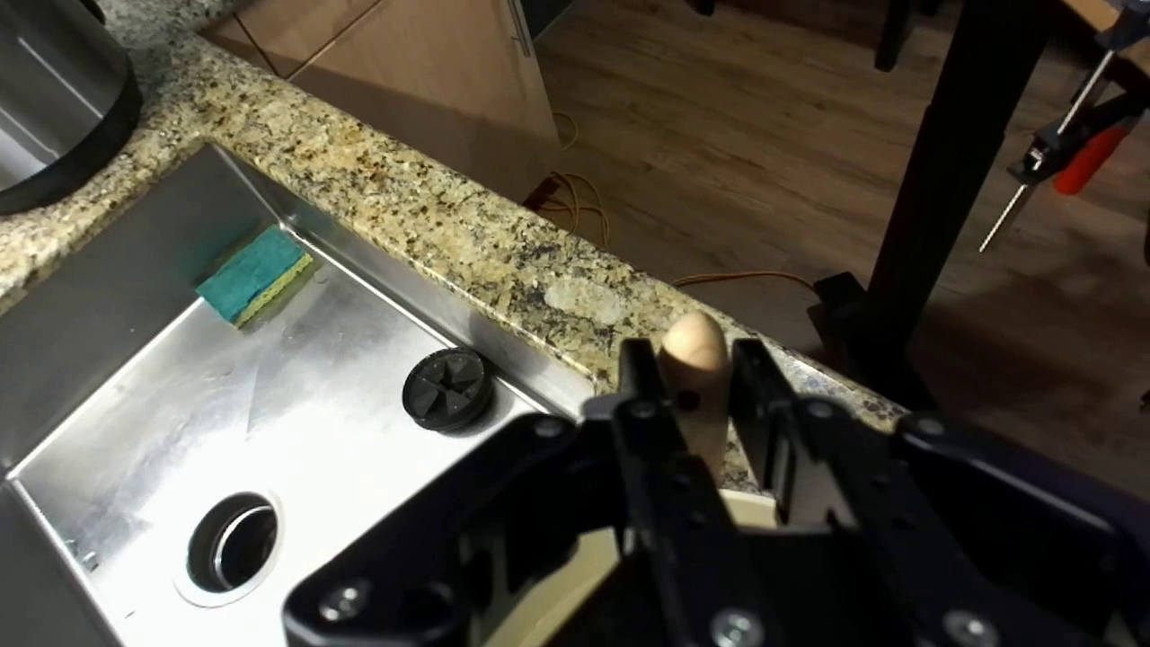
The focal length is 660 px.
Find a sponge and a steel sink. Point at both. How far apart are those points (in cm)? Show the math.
Sponge: at (256, 275), depth ≈ 73.6 cm
Steel sink: at (341, 385), depth ≈ 67.6 cm
Gap in the image plane ≈ 16.6 cm
Depth gap = 73.6 - 67.6 = 6.0 cm
Straight-line distance = √(gap in the image plane² + depth gap²) = √(16.6² + 6.0²) = 17.7 cm
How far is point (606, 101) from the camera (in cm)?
180.4
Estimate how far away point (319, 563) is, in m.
0.59
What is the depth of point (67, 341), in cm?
66.6
